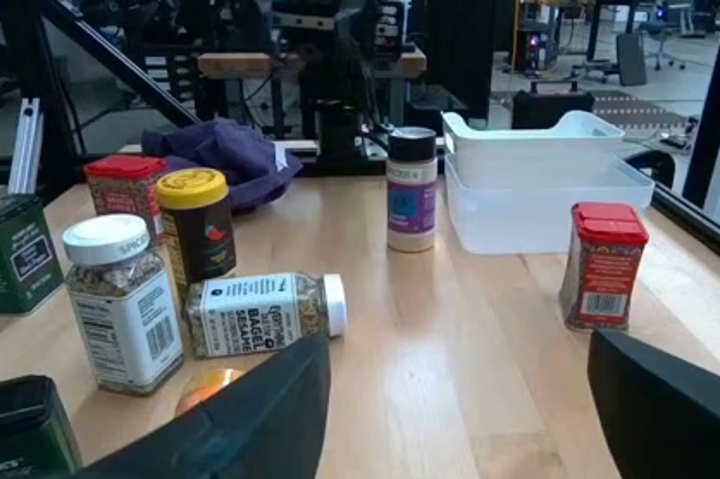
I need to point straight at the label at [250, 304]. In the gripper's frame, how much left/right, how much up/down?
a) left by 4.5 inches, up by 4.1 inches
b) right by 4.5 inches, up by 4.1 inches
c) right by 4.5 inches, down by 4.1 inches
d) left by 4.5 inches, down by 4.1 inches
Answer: d) left by 4.5 inches, down by 4.1 inches
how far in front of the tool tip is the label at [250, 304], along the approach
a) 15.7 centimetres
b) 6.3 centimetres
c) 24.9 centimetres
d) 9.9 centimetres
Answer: c) 24.9 centimetres
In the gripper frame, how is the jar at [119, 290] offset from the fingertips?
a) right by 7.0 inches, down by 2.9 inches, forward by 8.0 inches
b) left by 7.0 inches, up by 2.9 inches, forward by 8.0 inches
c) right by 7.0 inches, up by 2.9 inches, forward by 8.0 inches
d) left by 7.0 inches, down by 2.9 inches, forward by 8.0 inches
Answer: d) left by 7.0 inches, down by 2.9 inches, forward by 8.0 inches
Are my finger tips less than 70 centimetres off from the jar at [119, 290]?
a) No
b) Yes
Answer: b) Yes
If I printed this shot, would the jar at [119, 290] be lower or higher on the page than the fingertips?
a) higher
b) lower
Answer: a) higher
